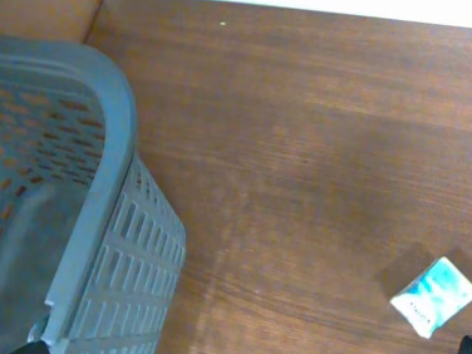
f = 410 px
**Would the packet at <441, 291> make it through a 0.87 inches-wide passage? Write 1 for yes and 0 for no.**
0

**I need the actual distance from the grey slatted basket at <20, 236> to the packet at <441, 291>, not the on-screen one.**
Approx. 20.2 inches

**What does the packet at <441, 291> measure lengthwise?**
Approx. 2.9 inches

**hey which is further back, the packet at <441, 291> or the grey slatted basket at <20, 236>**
The grey slatted basket

